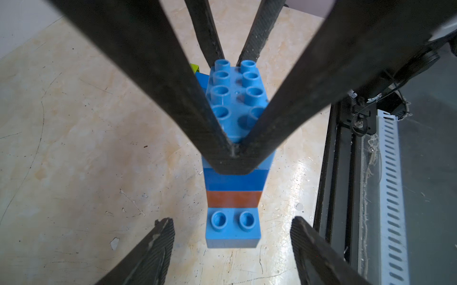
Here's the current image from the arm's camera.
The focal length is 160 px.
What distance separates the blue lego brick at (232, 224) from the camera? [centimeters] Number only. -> 9.0
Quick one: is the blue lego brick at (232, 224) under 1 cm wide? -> No.
